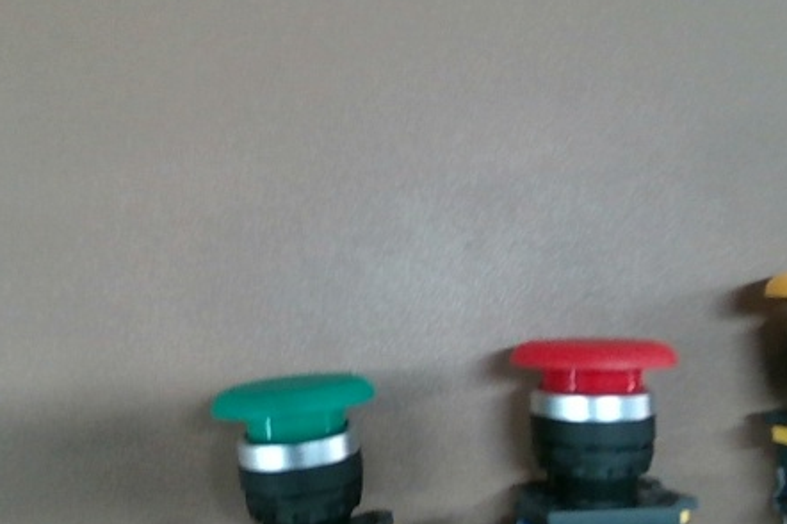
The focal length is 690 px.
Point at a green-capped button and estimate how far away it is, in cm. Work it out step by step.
Position in the image: (285, 410)
Edge pixels: (220, 418), (367, 400)
Apparent size = √((367 − 220)² + (418 − 400)²) = 148 px
True size ≈ 3.3 cm
Distance from the camera = focal length × true size / apparent size = 690 × 3.3 / 148 = 15.4 cm
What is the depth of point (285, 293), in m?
0.181
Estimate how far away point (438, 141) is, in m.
0.185
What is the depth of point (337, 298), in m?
0.182
